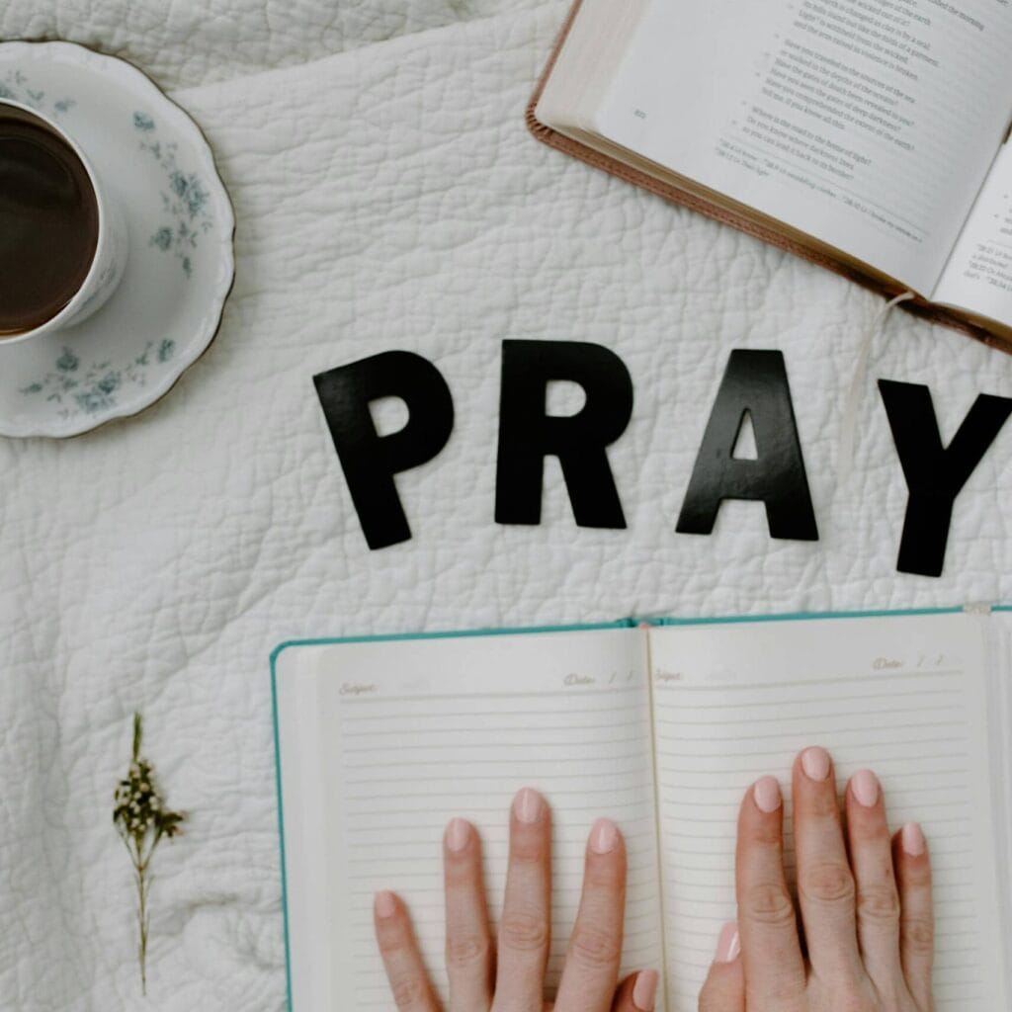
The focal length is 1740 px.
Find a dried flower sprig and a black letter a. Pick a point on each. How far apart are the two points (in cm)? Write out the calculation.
Dried flower sprig: pixel (142, 831), depth ≈ 65.8 cm
Black letter a: pixel (771, 461), depth ≈ 65.3 cm
Offset in the image plane ≈ 27.5 cm
Depth offset = 65.8 - 65.3 = 0.5 cm
Distance = √(offset in the image plane² + depth offset²) = √(27.5² + 0.5²) = 27.5 cm
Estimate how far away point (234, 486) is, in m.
0.659
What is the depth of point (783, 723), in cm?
62.7
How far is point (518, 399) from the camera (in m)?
0.655
